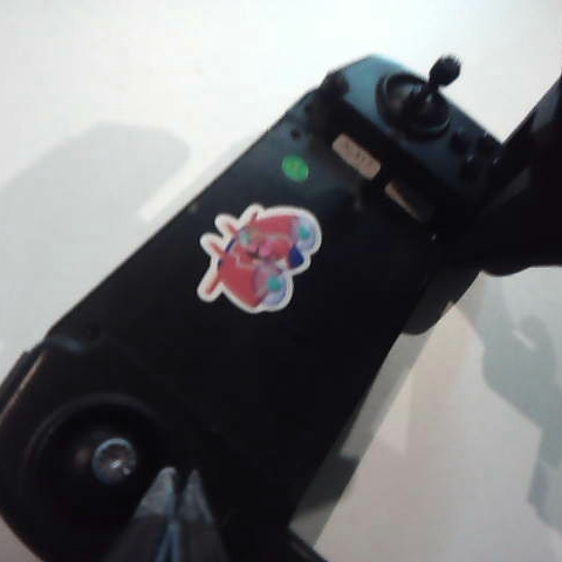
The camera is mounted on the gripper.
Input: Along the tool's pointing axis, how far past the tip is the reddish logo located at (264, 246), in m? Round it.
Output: 0.09
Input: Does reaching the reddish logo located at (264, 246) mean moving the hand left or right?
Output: right
